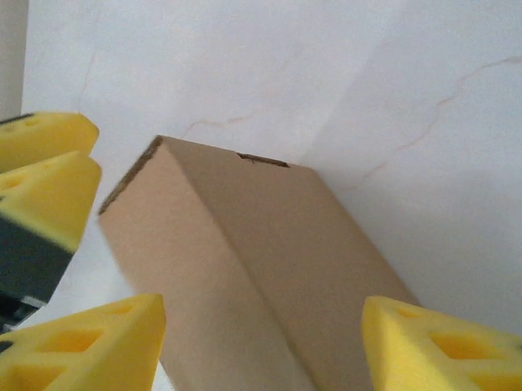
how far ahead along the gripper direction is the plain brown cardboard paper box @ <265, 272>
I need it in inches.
0.8
